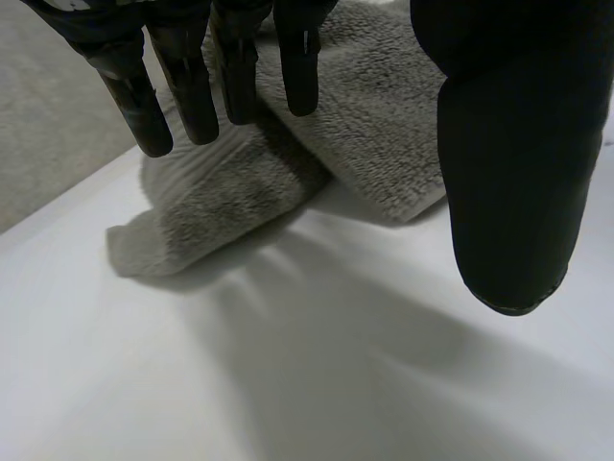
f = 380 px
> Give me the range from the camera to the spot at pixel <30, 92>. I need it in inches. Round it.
22 in, roughly.
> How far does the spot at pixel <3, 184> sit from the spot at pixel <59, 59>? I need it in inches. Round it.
Roughly 8 in in a straight line.
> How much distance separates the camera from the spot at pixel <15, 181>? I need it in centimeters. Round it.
Around 59 cm.
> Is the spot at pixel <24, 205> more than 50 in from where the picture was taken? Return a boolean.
False
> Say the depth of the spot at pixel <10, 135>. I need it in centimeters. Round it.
Around 57 cm.
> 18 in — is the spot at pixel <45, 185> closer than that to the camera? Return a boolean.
False
